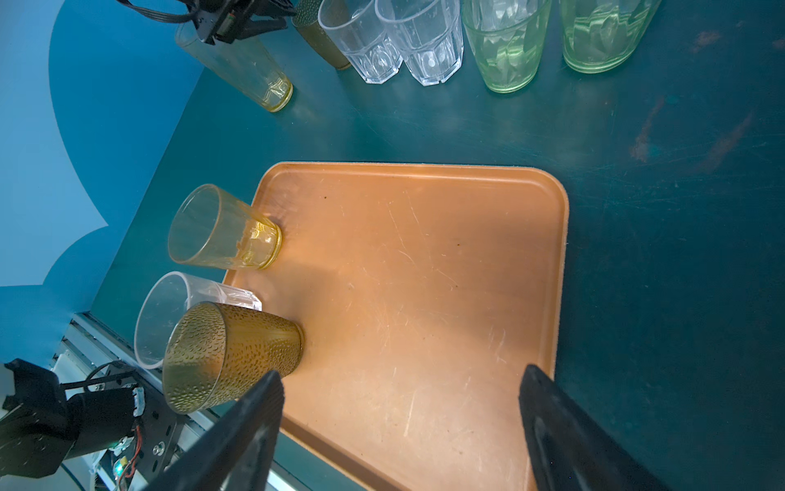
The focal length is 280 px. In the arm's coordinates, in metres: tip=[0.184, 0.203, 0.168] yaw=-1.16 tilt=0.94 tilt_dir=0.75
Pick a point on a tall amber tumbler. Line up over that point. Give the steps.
Tall amber tumbler: pixel (230, 343)
Spot straight below the gripper: (470, 362)
Gap right in the image ~ -0.162 m
Gap up in the image ~ 0.015 m
Image right, in the arm's axes = (cos(yaw), sin(yaw)) = (cos(-1.16), sin(-1.16)) = (0.399, -0.917)
Image up, in the arm's axes = (-sin(yaw), cos(yaw)) = (0.917, 0.399)
Move = gap right * image right + gap up * image up = -0.162 * (0.399, -0.917) + 0.015 * (0.917, 0.399) = (-0.051, 0.155) m
New position = tip + move = (0.184, 0.203) + (-0.051, 0.155) = (0.133, 0.358) m
Length of the move = sqrt((-0.051)**2 + 0.155**2) = 0.163 m
Already lined up (within 0.02 m)? 0.163 >= 0.02, so no
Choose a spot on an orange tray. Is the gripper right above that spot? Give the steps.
Orange tray: pixel (415, 271)
Spot straight below the gripper: (470, 362)
Gap right in the image ~ -0.044 m
Gap up in the image ~ 0.075 m
Image right, in the arm's axes = (cos(yaw), sin(yaw)) = (cos(-1.16), sin(-1.16)) = (0.399, -0.917)
Image up, in the arm's axes = (-sin(yaw), cos(yaw)) = (0.917, 0.399)
Move = gap right * image right + gap up * image up = -0.044 * (0.399, -0.917) + 0.075 * (0.917, 0.399) = (0.051, 0.070) m
New position = tip + move = (0.184, 0.203) + (0.051, 0.070) = (0.235, 0.273) m
Length of the move = sqrt(0.051**2 + 0.070**2) = 0.087 m
Lined up (within 0.02 m)? 0.087 >= 0.02, so no
